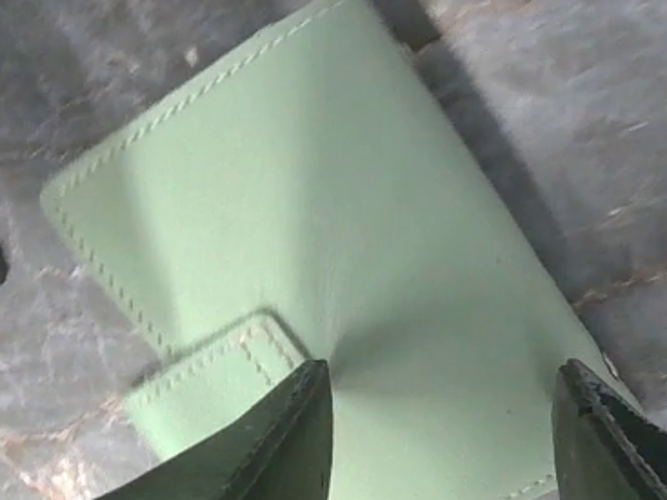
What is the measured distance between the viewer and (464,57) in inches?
5.89

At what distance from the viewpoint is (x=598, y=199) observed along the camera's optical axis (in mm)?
146

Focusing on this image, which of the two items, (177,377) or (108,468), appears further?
(108,468)

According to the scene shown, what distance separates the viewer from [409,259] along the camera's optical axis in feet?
0.475

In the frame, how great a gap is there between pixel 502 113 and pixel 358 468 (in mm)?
77

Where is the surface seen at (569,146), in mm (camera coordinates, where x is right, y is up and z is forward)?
(45, 20, 145)

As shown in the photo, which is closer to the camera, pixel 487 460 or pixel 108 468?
pixel 487 460

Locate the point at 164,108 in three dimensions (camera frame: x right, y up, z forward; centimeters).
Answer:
(-2.9, 2.5, 14.7)

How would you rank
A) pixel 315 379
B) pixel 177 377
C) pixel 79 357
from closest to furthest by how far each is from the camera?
pixel 315 379, pixel 177 377, pixel 79 357

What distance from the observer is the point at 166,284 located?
0.509ft

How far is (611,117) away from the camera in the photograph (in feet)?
0.460

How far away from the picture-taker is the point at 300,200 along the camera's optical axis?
146 millimetres

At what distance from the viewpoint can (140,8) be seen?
0.591 ft

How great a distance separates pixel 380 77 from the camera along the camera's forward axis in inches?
5.56

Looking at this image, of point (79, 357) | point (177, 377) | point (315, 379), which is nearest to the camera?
point (315, 379)

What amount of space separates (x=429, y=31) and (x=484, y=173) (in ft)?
0.096

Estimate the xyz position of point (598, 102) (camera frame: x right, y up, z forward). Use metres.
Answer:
(0.049, 0.027, 0.140)

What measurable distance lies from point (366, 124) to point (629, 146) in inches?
1.92

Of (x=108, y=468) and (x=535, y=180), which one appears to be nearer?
(x=535, y=180)

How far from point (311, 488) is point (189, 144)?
6.5 centimetres

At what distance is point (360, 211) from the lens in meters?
0.144

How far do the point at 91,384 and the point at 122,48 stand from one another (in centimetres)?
9.7

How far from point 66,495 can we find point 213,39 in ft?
0.513
